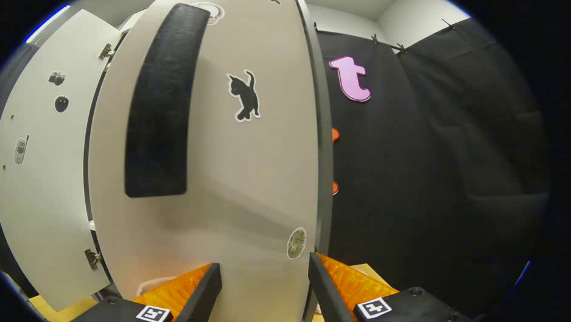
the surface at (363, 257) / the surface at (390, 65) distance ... 110.0 centimeters
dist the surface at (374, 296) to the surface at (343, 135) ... 73.5 centimeters
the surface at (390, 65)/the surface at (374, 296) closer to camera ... the surface at (374, 296)
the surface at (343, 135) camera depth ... 75.7 centimeters
